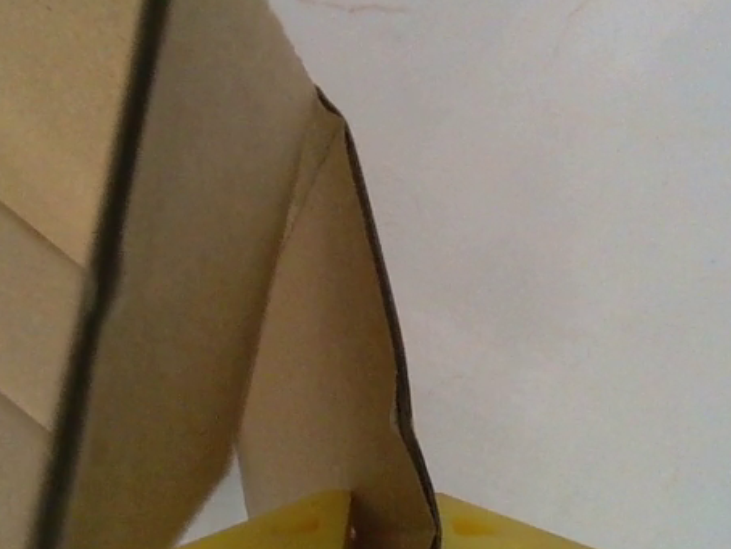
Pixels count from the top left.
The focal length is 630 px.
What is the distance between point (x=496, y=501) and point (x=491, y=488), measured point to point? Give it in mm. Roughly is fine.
About 5mm.
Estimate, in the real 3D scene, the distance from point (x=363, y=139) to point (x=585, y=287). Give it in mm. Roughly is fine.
About 105mm apart.
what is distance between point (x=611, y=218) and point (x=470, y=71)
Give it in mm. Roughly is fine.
About 82mm, straight-line.
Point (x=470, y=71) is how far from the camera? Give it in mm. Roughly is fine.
Maybe 257mm.
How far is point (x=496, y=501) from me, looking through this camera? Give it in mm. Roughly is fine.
233mm.
